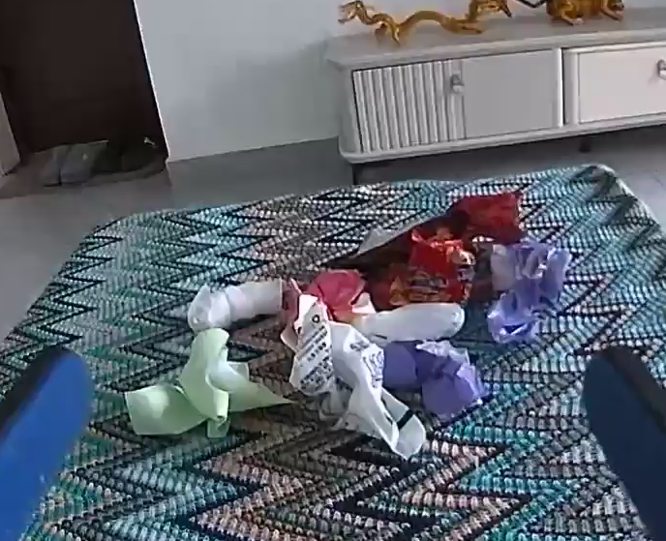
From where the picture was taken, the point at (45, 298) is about 2 ft away.
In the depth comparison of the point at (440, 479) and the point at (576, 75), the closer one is the point at (440, 479).
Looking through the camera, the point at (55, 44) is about 7 ft away.
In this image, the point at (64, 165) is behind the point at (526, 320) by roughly 6 ft.
